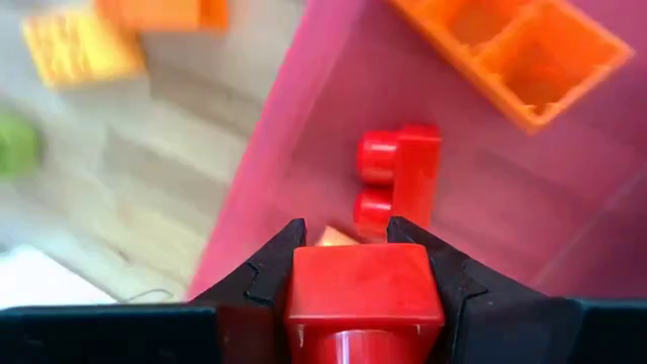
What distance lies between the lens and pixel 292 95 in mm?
181

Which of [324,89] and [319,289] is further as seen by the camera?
[324,89]

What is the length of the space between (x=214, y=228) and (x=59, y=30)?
13.6 centimetres

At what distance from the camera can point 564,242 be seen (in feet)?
0.613

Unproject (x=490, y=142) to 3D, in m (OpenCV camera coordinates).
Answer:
(0.090, -0.020, 0.174)

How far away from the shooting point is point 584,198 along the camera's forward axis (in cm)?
17.7

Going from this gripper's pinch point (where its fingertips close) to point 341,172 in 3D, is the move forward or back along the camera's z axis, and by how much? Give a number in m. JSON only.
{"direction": "forward", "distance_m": 0.083}

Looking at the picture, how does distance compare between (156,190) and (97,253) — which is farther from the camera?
(97,253)

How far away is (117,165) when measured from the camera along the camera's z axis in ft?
0.698

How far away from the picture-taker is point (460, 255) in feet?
0.251

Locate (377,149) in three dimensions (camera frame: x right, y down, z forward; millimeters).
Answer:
(27, -15, 158)

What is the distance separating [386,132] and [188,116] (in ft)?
0.381

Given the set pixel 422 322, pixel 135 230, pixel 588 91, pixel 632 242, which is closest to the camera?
pixel 422 322

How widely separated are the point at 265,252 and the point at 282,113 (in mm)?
120

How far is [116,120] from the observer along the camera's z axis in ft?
0.661

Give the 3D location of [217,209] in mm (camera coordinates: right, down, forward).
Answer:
(-67, 19, 213)

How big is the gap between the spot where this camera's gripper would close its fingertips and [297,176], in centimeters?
9.4

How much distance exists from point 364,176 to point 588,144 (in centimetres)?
11.7

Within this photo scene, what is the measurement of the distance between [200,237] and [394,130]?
145 millimetres

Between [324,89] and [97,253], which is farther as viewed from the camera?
[97,253]

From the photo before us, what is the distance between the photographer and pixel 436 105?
6.77 inches

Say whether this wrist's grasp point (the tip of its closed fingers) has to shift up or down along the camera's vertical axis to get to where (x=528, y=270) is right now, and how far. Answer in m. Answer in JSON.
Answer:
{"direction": "down", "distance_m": 0.036}

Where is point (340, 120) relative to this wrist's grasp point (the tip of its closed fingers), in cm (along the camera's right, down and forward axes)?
(0.0, -5.1, 7.3)

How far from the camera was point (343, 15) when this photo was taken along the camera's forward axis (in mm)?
163

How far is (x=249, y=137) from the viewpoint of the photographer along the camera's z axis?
0.193 m

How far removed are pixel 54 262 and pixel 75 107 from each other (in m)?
0.127

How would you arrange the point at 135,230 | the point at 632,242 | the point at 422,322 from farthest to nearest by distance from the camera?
the point at 135,230 → the point at 632,242 → the point at 422,322
